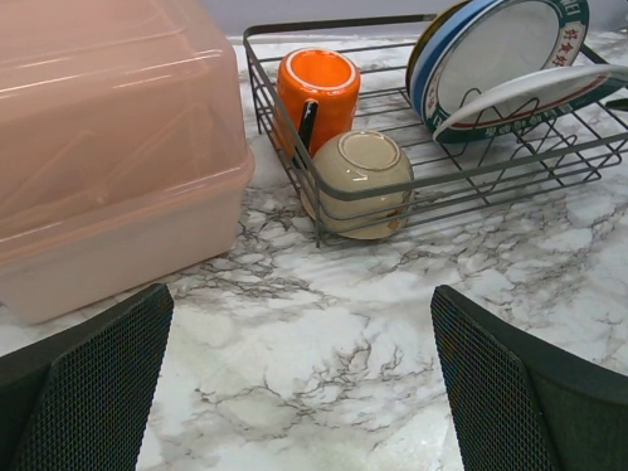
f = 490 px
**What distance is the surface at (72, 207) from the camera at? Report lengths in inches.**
12.7 in.

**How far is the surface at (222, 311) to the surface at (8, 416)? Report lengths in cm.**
35.7 cm.

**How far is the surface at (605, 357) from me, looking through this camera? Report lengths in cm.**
44.4 cm.

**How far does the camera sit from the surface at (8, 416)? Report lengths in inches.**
2.9 in.

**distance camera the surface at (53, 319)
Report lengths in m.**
0.405 m.

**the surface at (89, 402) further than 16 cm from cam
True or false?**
False.

